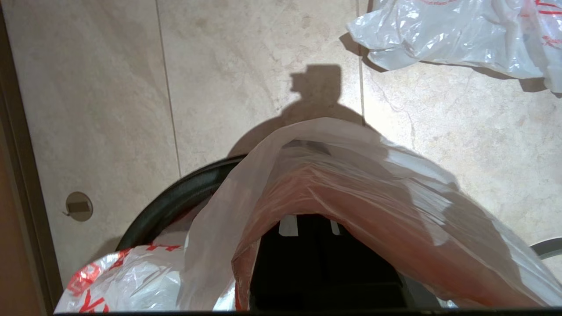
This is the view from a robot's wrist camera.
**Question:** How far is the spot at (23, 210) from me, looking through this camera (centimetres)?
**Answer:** 52.6cm

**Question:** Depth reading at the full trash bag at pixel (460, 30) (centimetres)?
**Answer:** 29.5cm

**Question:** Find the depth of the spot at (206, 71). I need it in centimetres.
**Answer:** 44.2cm

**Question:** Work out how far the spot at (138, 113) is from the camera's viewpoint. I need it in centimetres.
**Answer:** 47.7cm

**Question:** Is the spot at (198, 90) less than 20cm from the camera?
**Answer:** no

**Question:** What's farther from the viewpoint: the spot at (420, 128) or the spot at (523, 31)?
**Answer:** the spot at (420, 128)

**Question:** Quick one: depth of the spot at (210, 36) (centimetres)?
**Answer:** 43.1cm

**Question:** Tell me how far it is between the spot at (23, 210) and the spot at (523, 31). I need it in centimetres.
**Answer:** 79.2cm

